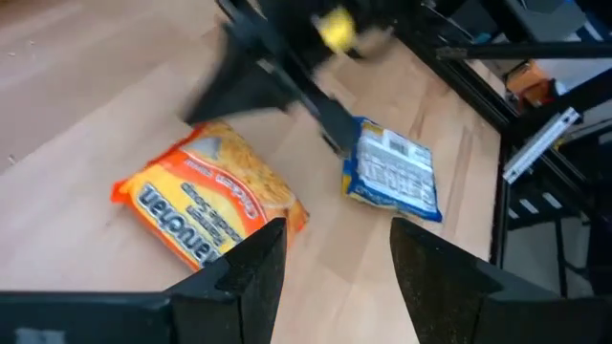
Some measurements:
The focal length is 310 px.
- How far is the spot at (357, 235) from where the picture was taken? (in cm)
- around 34.5 cm
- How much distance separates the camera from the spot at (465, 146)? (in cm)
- around 52.5 cm
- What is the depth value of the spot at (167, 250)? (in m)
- around 0.247 m
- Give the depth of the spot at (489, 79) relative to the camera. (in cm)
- around 65.1 cm
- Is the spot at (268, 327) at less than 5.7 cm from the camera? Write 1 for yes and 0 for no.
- 0
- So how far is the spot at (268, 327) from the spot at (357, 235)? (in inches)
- around 10.7 in
